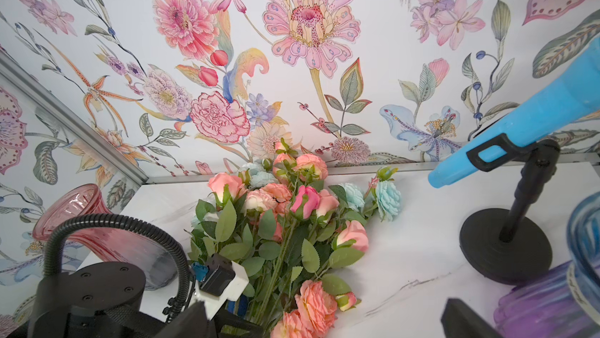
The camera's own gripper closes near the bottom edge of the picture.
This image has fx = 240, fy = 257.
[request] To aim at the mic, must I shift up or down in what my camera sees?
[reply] Up, toward the mic.
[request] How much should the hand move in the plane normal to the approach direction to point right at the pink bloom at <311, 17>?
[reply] To line the gripper up with the pink bloom at <311, 17> in its own frame, it should move 22 millimetres to the left and 135 millimetres up.
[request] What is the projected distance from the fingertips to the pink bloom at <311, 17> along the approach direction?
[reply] Estimated 364 millimetres.
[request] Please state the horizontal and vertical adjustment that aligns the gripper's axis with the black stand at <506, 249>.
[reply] It's 263 millimetres to the right and 147 millimetres down.
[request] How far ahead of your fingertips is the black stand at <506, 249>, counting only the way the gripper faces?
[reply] Around 210 millimetres to go.
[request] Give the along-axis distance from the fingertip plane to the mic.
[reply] Close to 119 millimetres.
